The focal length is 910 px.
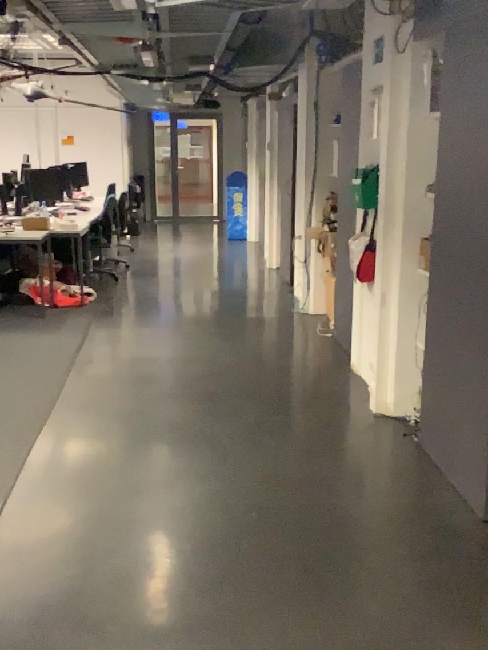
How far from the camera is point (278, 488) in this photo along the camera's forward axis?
13.4 ft

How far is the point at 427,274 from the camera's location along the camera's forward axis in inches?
180

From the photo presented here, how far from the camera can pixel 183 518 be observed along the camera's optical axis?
148 inches

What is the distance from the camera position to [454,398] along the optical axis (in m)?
4.13

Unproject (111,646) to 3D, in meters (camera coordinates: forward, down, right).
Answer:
(2.77, 1.01, -0.42)

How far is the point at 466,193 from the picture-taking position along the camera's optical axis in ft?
13.2

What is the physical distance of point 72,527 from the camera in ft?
12.0

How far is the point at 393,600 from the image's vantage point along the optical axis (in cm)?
306

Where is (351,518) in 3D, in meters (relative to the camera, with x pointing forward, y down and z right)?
(3.76, 0.81, 0.45)

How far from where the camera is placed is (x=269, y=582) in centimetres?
319

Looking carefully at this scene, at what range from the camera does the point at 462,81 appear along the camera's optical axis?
4034 millimetres
